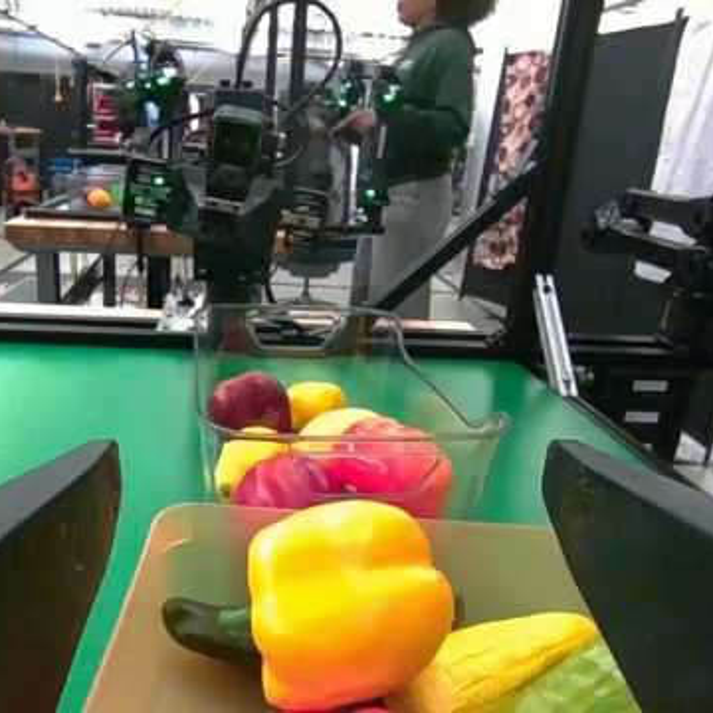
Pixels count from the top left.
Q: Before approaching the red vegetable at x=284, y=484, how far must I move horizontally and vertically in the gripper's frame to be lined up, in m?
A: Left by 0.010 m and down by 0.135 m
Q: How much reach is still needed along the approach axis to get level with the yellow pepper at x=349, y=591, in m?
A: 0.099 m
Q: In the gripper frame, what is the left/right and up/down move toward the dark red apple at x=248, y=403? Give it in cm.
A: Left by 3.6 cm and down by 13.6 cm
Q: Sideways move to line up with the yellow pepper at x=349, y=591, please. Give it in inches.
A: Right by 0.6 in
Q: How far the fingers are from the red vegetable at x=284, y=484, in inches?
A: 10.3 in
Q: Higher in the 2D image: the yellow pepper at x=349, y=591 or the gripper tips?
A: The gripper tips
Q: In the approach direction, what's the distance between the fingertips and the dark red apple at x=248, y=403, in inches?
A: 13.4 in
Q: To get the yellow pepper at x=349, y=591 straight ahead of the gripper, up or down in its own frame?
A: Down
